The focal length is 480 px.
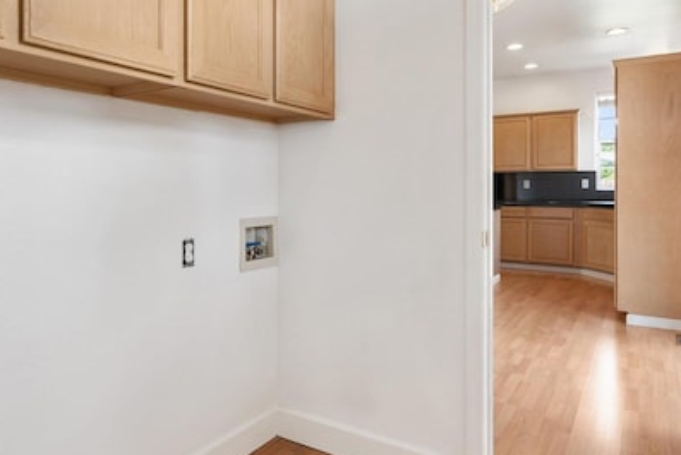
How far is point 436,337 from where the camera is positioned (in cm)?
201

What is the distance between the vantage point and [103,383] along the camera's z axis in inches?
61.1

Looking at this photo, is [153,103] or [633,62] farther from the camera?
[633,62]

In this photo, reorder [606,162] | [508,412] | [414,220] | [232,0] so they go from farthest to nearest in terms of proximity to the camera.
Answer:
[606,162]
[508,412]
[414,220]
[232,0]

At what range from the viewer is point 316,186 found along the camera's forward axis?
2.23 meters

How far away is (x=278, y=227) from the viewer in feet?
7.66

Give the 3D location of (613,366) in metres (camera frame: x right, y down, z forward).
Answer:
(1.79, 0.91, 3.50)

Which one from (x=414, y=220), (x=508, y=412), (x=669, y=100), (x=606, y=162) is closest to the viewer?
(x=414, y=220)

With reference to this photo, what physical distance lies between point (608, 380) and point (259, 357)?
2267 millimetres

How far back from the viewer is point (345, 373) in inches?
87.1

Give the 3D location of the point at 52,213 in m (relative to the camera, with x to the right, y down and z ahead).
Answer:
(-0.86, -0.04, 1.37)

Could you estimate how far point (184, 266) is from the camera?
6.05 ft

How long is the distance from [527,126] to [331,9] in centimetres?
579

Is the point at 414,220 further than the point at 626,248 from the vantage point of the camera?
No

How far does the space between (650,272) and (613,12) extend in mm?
2357

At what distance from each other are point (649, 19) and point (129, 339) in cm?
551

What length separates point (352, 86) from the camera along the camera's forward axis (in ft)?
6.91

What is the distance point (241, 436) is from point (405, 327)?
874mm

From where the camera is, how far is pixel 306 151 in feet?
7.36

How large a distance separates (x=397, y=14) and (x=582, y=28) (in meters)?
3.95

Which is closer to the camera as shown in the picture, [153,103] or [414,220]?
[153,103]

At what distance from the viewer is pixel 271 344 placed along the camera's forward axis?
2346mm

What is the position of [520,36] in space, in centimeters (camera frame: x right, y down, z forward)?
(189, -204, 528)
